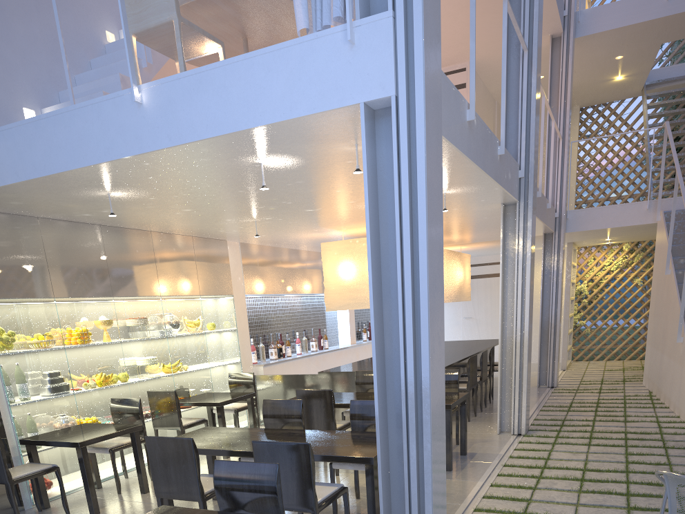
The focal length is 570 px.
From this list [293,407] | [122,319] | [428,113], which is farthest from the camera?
[122,319]

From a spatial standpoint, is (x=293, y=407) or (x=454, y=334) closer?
(x=293, y=407)

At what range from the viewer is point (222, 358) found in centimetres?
375

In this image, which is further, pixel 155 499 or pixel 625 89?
pixel 625 89

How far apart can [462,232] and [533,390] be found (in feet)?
4.67

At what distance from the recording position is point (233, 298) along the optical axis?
397 cm

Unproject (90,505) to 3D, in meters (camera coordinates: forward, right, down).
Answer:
(2.18, -1.05, 0.97)

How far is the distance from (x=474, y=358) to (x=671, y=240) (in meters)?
1.55

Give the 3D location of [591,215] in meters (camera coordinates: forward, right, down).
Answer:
(4.99, 1.98, -0.30)

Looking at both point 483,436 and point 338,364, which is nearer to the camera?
point 483,436

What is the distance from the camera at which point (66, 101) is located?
284 cm

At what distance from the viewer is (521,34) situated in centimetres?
310

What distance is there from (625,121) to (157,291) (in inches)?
211

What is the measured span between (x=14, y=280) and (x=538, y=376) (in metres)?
3.95

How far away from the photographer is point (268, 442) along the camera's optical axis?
5.11 feet

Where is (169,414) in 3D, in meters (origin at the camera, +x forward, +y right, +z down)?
(2.94, -0.92, 0.78)

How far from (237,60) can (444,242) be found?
11.7ft

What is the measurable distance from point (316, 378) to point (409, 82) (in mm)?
2491

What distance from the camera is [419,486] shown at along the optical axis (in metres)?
1.50

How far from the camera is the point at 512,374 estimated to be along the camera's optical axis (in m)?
3.26

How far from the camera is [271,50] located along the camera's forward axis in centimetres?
171

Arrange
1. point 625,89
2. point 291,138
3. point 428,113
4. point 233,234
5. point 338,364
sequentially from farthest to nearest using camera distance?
point 625,89
point 338,364
point 233,234
point 291,138
point 428,113

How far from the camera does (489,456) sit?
2.73 meters
